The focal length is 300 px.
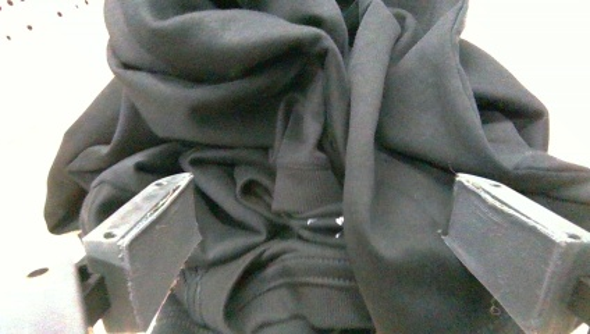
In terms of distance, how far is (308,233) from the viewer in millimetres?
118

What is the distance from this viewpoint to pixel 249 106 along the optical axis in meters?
0.125

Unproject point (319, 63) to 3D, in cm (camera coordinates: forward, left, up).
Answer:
(11.6, -1.0, 4.0)

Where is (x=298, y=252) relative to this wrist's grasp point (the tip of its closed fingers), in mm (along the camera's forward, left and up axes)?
(3, 7, -26)

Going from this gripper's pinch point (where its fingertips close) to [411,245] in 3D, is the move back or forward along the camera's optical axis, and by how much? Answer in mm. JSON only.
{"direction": "back", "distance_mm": 21}

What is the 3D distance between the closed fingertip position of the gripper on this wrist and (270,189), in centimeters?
2.9

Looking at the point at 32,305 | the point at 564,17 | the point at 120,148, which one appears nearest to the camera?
the point at 32,305

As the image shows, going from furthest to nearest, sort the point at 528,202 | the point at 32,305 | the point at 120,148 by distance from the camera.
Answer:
the point at 120,148 > the point at 528,202 > the point at 32,305

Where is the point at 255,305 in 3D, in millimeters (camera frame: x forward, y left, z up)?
(128, 17, -59)

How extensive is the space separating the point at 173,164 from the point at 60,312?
0.095m

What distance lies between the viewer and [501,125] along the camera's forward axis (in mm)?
118

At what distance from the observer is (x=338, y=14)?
11.9cm

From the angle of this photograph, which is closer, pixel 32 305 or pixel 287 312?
pixel 32 305

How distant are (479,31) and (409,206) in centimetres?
29.6

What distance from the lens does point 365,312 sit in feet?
0.328

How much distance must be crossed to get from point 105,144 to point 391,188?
137 mm

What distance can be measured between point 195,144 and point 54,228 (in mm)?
121

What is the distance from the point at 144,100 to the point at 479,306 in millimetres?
132

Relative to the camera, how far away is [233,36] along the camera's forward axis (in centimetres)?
10.4

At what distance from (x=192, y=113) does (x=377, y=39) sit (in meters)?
0.080

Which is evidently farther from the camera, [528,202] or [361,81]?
[361,81]

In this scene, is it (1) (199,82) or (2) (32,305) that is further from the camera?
(1) (199,82)

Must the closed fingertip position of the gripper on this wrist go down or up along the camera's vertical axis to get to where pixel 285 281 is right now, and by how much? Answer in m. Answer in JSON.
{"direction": "down", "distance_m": 0.040}

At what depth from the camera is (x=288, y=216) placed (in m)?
0.125

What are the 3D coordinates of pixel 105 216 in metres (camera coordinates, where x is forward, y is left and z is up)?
(0.110, 0.070, -0.018)

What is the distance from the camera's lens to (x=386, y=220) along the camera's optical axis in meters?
0.097

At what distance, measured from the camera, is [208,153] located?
139 millimetres
